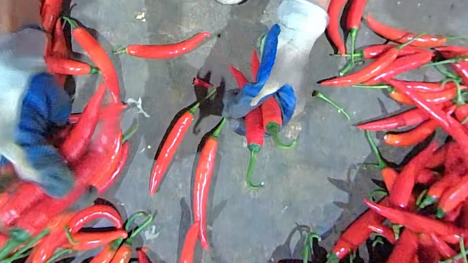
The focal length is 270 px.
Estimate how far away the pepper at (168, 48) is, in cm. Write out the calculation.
Endpoints: (115, 53), (209, 35)
Physical size ≈ 14.6 cm
Apparent size = √((209 - 115)² + (53 - 35)²) = 96 px
Distance = focal length × physical size / apparent size = 270 × 14.6 / 96 = 41.1 cm
